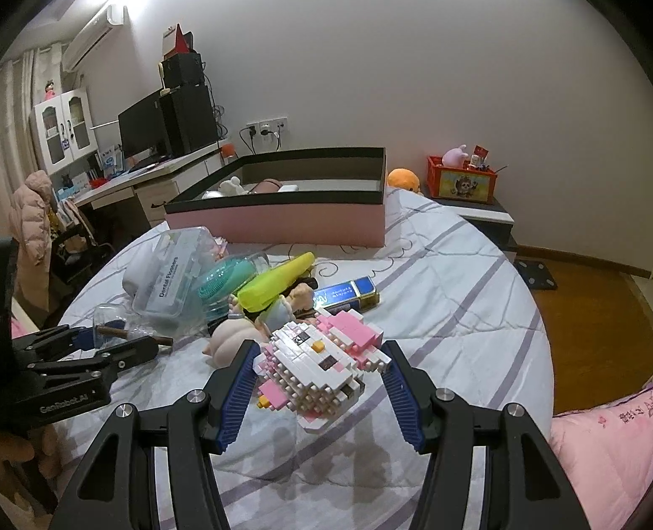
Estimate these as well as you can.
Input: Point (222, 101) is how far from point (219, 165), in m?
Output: 0.408 m
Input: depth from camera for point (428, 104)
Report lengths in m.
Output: 1.031 m
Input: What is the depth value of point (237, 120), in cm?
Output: 125.9 cm
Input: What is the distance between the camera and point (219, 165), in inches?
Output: 49.8 in
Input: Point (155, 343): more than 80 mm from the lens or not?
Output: Yes
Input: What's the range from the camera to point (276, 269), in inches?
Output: 7.1 in
